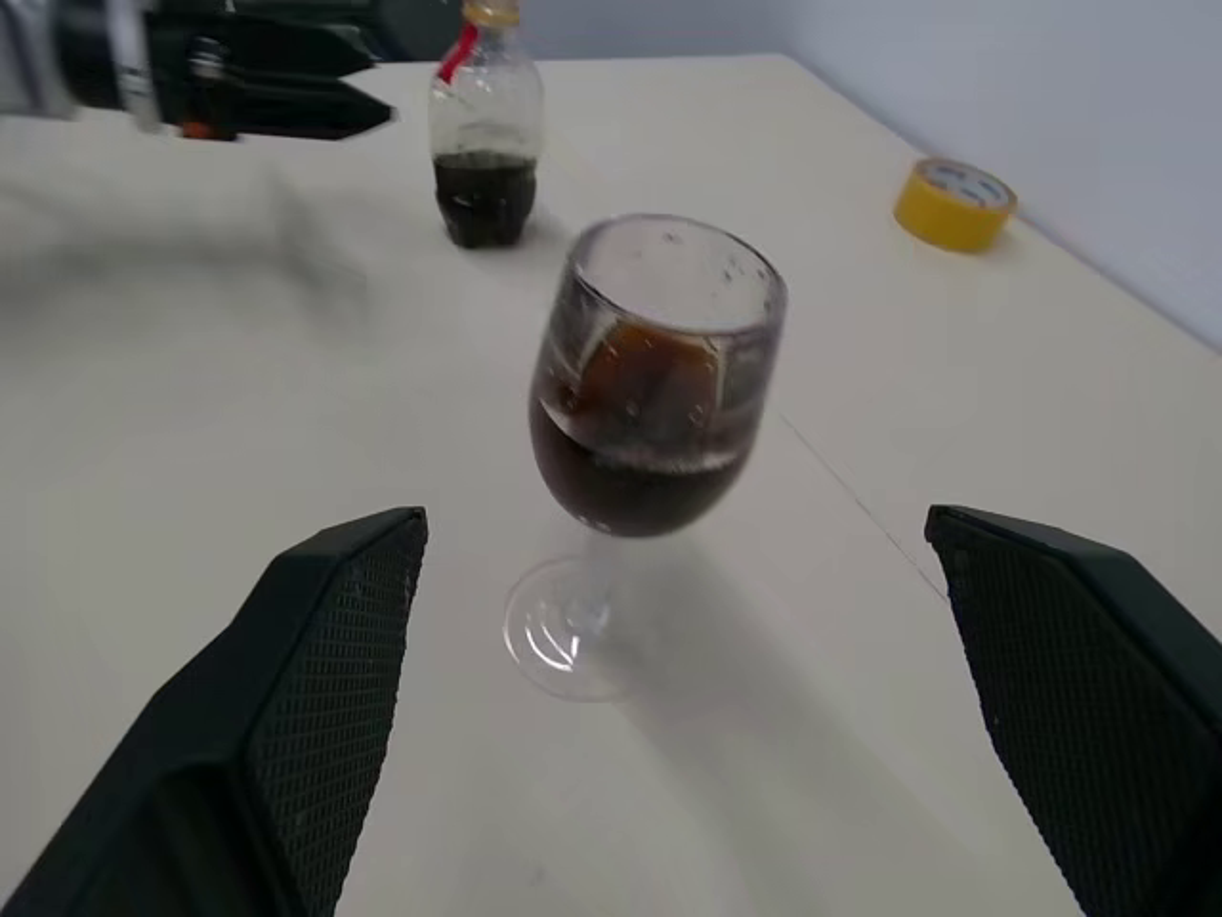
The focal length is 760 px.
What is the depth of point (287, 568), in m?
0.075
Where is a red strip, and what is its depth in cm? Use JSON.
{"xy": [468, 37], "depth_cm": 40.2}
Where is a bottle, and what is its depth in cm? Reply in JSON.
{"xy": [485, 100], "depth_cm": 41.6}
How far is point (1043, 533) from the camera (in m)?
0.083
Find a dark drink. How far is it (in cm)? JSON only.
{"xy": [485, 190], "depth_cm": 45.0}
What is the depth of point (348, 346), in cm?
40.6
